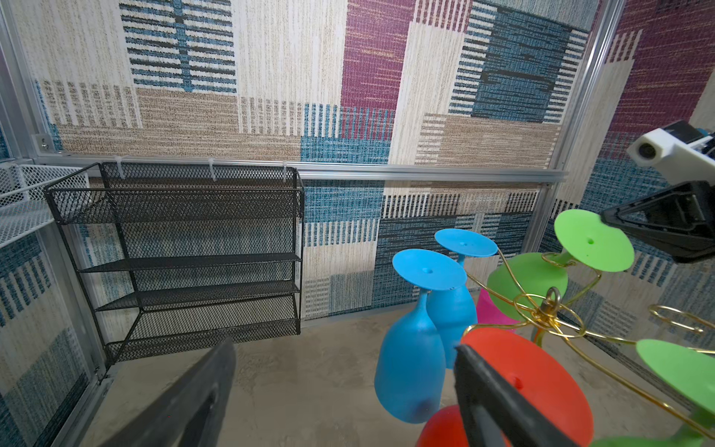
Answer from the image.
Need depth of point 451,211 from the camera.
~73.4 cm

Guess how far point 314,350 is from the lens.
~58.1 cm

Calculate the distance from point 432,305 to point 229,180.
~41.1 cm

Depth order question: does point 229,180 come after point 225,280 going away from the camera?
nope

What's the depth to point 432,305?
~35.5 cm

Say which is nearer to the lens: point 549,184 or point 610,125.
point 610,125

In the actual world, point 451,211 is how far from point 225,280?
~63.0 cm

